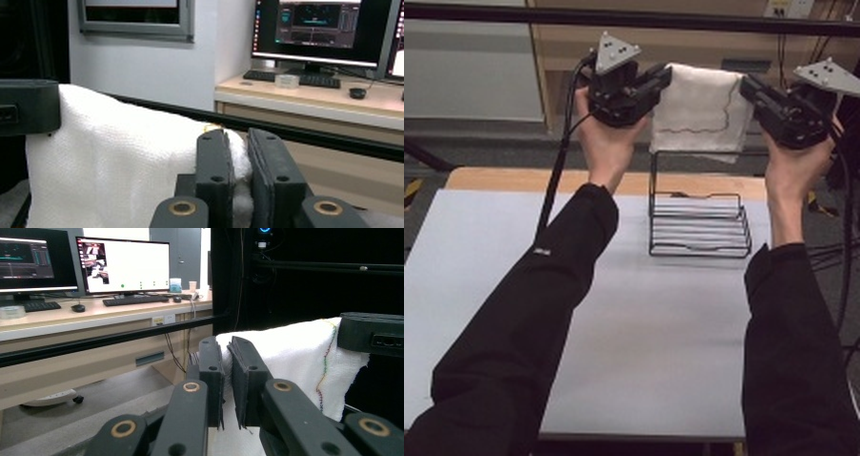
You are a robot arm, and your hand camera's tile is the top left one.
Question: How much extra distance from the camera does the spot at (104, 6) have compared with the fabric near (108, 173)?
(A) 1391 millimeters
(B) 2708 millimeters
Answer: (A) 1391 millimeters

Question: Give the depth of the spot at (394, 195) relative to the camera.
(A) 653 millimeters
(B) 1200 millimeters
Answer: (B) 1200 millimeters

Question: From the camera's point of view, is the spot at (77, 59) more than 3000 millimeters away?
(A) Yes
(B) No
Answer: (B) No

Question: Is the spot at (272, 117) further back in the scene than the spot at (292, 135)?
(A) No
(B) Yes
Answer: (B) Yes

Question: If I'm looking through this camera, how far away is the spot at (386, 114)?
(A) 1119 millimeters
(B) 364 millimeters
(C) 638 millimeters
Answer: (A) 1119 millimeters

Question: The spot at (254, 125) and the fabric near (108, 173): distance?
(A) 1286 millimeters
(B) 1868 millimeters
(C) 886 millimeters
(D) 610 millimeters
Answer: (C) 886 millimeters

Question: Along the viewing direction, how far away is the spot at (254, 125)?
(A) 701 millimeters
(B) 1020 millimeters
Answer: (B) 1020 millimeters

